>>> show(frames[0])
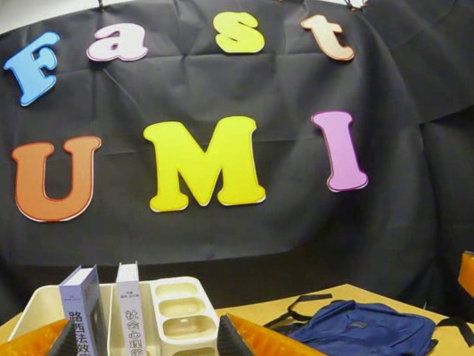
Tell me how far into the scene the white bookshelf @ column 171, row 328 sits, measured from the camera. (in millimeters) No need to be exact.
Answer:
approx. 374 mm
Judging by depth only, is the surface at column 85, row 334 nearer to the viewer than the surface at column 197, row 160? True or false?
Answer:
true
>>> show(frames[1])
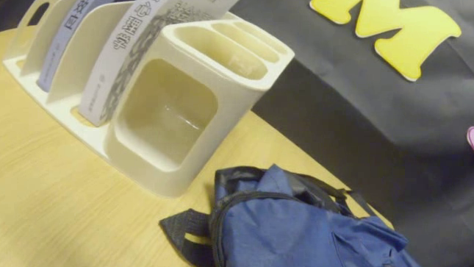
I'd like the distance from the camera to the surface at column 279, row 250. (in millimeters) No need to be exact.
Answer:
approx. 159 mm
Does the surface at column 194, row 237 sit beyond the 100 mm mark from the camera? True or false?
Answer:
true
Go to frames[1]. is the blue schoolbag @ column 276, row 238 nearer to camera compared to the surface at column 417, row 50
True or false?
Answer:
true
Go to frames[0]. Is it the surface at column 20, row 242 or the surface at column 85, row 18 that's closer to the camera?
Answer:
the surface at column 20, row 242
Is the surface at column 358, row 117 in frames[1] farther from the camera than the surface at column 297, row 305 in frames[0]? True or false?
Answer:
false
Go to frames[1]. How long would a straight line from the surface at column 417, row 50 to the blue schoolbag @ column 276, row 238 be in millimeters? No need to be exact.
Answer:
approx. 659 mm
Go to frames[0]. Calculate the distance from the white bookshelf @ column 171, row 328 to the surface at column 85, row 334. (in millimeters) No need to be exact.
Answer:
approx. 143 mm
